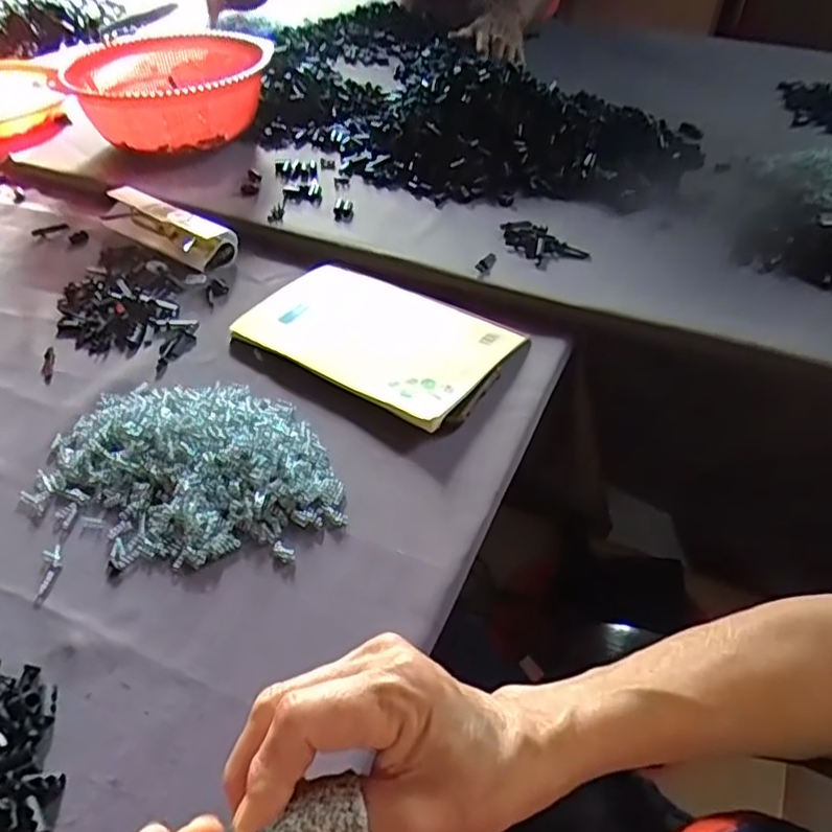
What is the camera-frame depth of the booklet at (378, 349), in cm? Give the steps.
Opposite edges: (231, 326), (527, 339)
True size across the view ≈ 23.9 cm
Size in pixels = √((527 - 231)² + (339 - 326)²) = 296 px
Focal length ≈ 660 px
Depth = focal length · true size / size in pixels = 660 · 23.9 / 296 = 53.3 cm
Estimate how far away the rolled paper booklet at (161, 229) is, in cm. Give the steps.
Opposite edges: (106, 192), (238, 251)
True size across the view ≈ 14.0 cm
Size in pixels = √((238 - 106)² + (251 - 192)²) = 145 px
Depth = focal length · true size / size in pixels = 660 · 14.0 / 145 = 63.7 cm
